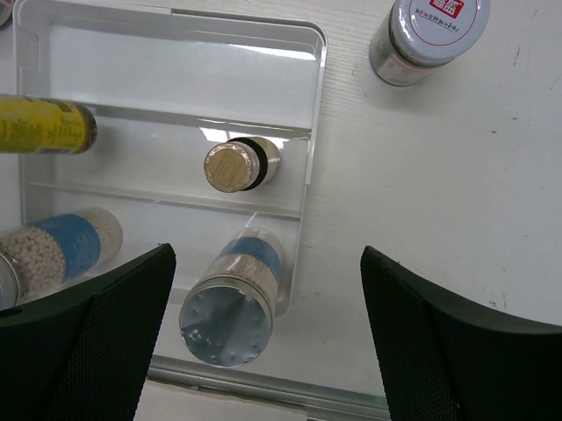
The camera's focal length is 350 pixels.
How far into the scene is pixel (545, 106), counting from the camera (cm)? Its depth is about 31.9cm.
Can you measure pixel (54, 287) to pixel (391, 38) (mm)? Close to 318mm.
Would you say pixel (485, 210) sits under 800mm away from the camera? yep
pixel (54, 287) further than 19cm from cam yep
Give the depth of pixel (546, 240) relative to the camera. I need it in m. 0.340m from the camera.
